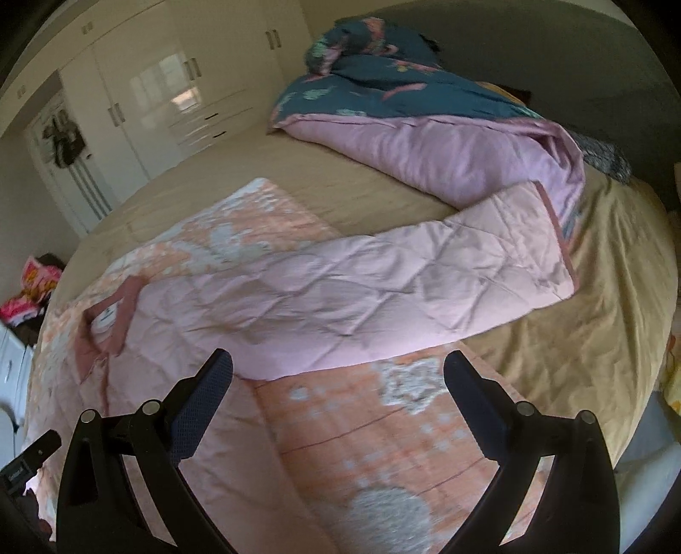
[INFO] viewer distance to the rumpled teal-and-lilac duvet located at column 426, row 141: 16 in
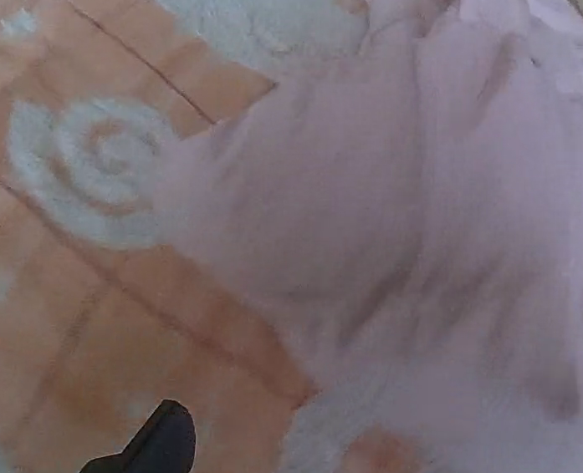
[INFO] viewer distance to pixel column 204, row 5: 9 in
